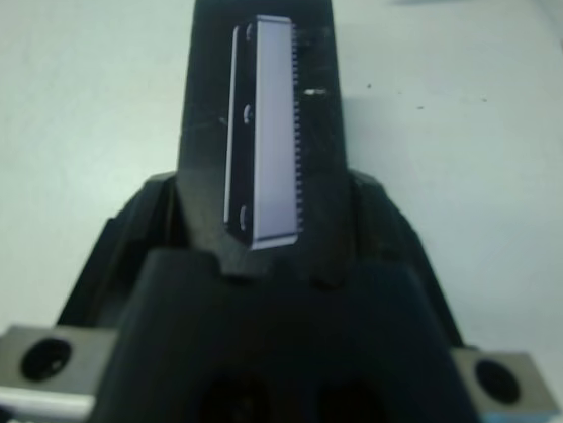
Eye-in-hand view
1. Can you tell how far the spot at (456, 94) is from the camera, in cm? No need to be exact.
18 cm
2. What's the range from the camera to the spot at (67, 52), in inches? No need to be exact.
7 in
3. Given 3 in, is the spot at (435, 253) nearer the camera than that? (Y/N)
N
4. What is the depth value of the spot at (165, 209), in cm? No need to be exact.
9 cm
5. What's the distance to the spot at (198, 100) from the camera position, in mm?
102 mm
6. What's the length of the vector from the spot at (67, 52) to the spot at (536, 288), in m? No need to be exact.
0.31 m
